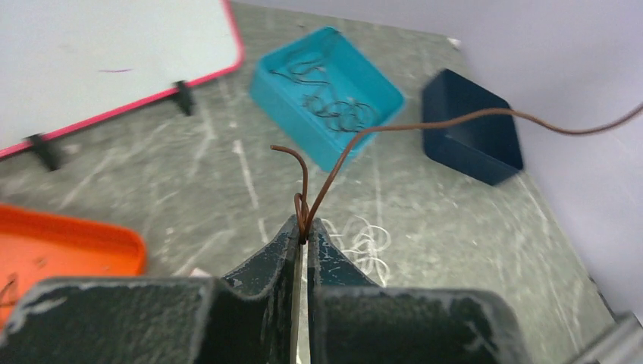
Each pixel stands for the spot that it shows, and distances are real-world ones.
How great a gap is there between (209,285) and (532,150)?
0.864m

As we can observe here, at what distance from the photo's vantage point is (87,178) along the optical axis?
13.35 inches

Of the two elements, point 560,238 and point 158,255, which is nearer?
point 158,255

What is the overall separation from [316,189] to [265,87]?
15.4 cm

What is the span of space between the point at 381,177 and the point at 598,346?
1.534 ft

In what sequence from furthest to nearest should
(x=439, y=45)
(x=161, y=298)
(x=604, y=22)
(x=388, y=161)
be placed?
(x=439, y=45) → (x=604, y=22) → (x=388, y=161) → (x=161, y=298)

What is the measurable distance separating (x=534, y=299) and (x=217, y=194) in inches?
20.69

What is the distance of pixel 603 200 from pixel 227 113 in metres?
0.722

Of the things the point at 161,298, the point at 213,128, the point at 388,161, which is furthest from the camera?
the point at 388,161

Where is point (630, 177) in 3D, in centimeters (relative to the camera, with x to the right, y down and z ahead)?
(57.1, -1.3, 59.7)

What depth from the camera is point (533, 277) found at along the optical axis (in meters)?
0.554

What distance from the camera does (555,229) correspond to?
0.645 metres

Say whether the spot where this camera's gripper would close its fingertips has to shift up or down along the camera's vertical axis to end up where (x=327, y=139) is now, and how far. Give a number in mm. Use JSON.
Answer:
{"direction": "up", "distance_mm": 75}

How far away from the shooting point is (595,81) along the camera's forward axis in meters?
0.623

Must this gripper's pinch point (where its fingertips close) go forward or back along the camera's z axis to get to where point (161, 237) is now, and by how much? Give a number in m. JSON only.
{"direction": "forward", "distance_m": 0.194}

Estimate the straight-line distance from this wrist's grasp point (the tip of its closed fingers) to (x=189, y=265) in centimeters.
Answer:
24.4

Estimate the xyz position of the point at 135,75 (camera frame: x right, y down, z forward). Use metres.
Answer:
(-0.204, -0.119, 0.357)

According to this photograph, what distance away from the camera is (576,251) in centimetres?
68.4

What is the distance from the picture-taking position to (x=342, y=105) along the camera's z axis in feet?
1.780

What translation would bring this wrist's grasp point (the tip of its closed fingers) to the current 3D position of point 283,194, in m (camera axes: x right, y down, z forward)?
(-0.042, -0.004, 0.278)

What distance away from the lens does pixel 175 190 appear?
372mm

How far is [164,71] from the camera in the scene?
0.375m

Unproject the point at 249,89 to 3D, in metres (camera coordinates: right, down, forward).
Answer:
(-0.102, -0.135, 0.470)

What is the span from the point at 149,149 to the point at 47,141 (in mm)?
94

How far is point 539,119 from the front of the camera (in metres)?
0.715

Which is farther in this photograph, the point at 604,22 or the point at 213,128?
the point at 604,22

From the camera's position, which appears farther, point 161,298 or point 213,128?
point 213,128
